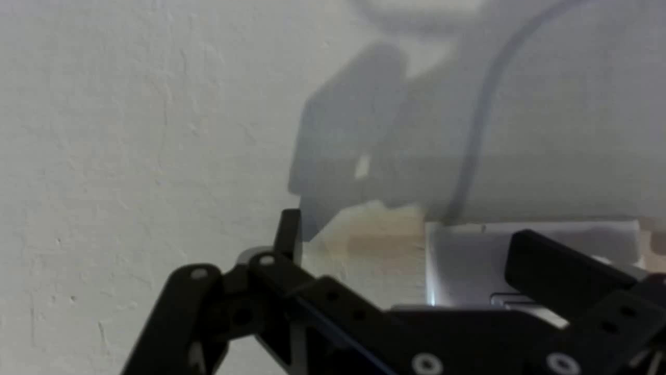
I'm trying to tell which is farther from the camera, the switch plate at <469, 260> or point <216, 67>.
point <216, 67>
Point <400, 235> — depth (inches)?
6.2in
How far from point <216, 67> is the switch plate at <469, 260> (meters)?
0.146m
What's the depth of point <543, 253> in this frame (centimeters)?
13.2cm
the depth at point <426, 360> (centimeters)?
7.0cm
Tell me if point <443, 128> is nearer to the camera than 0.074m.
no
